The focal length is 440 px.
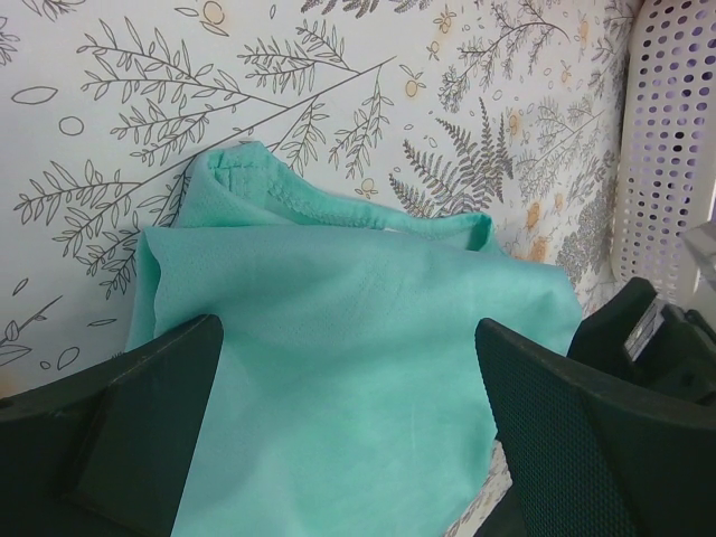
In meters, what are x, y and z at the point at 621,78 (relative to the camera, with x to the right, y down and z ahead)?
(0.254, -0.181, 0.404)

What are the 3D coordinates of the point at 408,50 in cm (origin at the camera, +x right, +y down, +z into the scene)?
(3.0, -11.0, 21.7)

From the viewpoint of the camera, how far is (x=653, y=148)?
400 mm

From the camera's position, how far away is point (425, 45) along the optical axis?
0.734 feet

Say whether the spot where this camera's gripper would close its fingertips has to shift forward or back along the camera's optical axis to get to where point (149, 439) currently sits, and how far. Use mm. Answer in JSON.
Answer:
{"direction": "back", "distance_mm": 51}

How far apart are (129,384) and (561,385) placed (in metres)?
0.088

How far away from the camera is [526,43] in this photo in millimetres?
285

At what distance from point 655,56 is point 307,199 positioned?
1.227 feet

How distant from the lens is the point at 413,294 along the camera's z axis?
0.194 meters

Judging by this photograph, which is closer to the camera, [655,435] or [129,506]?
[655,435]

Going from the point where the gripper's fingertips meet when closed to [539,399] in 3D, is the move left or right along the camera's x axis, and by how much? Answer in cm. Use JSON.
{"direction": "right", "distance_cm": 4.4}

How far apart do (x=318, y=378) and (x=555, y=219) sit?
0.929ft

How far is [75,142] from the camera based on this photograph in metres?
0.133

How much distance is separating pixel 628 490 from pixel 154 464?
9.5 centimetres

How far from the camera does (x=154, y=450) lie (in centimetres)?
10.1

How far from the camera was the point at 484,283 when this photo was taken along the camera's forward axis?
21.8cm

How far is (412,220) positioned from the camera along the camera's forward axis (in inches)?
9.51

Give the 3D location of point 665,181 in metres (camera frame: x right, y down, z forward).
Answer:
(0.293, -0.084, 0.402)

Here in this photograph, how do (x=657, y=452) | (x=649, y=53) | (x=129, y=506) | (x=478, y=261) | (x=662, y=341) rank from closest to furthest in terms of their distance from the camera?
(x=657, y=452) → (x=129, y=506) → (x=478, y=261) → (x=662, y=341) → (x=649, y=53)

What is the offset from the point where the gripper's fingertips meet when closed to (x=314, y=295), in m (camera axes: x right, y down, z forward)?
(-0.011, -0.009, 0.014)

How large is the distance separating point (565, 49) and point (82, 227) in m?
0.341

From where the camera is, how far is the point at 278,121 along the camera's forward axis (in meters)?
0.177

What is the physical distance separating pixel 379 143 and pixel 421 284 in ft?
0.245

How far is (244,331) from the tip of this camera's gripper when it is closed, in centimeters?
3.6

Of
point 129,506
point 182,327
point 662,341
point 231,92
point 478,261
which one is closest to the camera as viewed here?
point 129,506

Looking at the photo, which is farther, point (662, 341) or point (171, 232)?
point (662, 341)

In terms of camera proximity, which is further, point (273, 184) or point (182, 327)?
point (273, 184)
